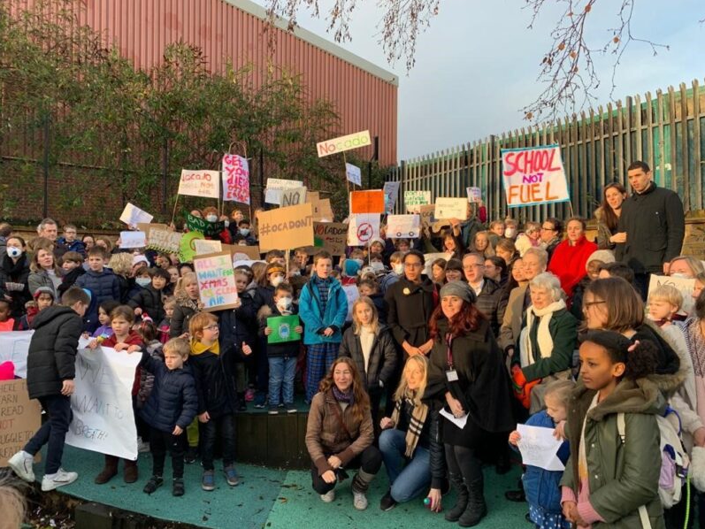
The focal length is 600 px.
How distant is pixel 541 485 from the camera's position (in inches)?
153

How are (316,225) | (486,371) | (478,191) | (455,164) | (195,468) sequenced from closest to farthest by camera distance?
1. (486,371)
2. (195,468)
3. (316,225)
4. (478,191)
5. (455,164)

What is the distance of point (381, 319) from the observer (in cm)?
663

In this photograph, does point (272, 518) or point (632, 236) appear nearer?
point (272, 518)

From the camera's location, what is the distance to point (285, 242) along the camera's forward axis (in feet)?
25.8

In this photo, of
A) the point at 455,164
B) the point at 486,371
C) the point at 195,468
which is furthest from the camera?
the point at 455,164

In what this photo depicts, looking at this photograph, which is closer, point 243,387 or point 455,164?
point 243,387

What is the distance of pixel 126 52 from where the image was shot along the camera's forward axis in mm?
17615

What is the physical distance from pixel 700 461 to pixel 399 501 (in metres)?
2.35

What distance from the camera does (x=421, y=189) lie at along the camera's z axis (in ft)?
59.0

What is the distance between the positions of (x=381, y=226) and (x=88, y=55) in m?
9.32

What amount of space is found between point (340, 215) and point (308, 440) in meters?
16.1

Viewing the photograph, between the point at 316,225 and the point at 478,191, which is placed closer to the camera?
the point at 316,225

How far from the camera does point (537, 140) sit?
13.4 metres

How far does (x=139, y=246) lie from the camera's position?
9.89 m

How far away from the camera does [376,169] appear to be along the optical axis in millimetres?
20796

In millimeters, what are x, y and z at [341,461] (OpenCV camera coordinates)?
(-86, 1598, 4832)

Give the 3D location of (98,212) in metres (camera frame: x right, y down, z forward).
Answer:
(-6.26, -1.28, 14.68)

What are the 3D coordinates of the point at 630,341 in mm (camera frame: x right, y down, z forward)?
(1305, 359, 2794)

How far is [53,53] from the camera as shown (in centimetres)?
1437

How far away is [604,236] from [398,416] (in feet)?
11.0

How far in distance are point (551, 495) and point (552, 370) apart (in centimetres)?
95

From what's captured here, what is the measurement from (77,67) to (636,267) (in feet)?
44.8
